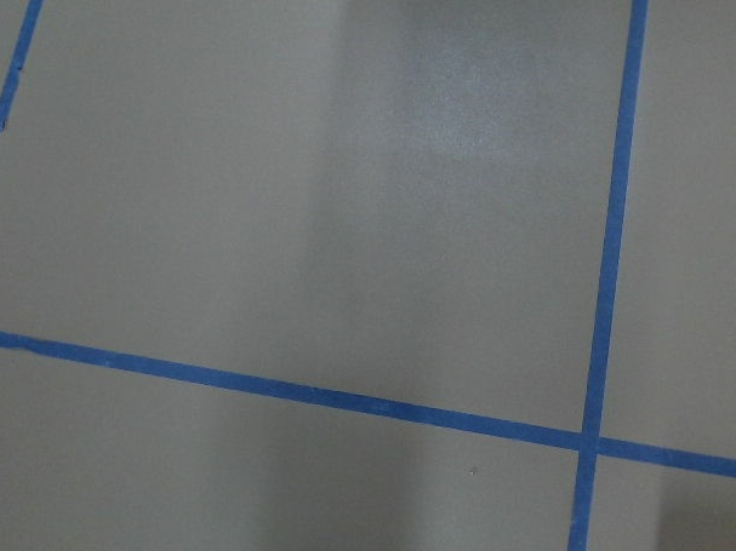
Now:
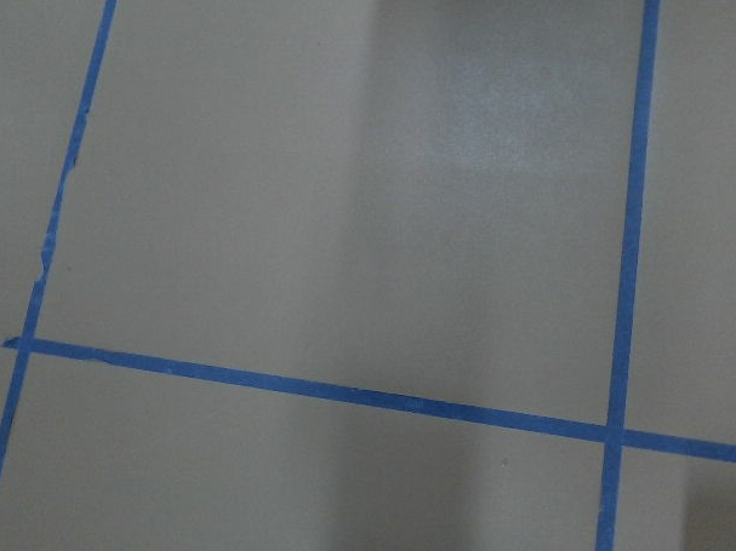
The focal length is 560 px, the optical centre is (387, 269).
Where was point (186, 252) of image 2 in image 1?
[129, 232]
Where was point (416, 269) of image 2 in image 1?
[385, 260]
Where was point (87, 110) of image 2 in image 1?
[22, 69]
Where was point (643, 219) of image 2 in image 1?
[625, 217]
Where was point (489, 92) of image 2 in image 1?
[469, 74]
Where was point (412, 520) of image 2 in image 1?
[372, 531]
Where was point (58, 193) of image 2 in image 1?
out of view
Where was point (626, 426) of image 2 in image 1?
[602, 434]
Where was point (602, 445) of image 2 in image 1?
[575, 453]
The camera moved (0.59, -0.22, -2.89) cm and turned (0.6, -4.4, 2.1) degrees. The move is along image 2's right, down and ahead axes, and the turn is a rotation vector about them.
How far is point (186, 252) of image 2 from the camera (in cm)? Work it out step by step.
In image 1: (129, 232)
Lens distortion: small
With the camera's turn undone = (129, 232) rotated by (-0.6, 4.4, -2.1) degrees = (179, 247)
Disparity in x = 179 - 186 = -7 px, too small to triangulate
Depth by eye ≈ 39.4 cm
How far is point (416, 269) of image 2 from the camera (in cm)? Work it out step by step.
In image 1: (385, 260)
Lens distortion: small
With the camera's turn undone = (385, 260) rotated by (-0.6, 4.4, -2.1) degrees = (428, 265)
Disparity in x = 428 - 416 = 12 px
Pixels from centre = 428 - 387 = 41 px
Depth = (focal length × move right - pixels from centre × move ahead) / disparity = (560 × 0.59 - 41 × (-2.89)) / 12 = (330.4 - (-118.49)) / 12 = 448.89 / 12 = 37.4 cm
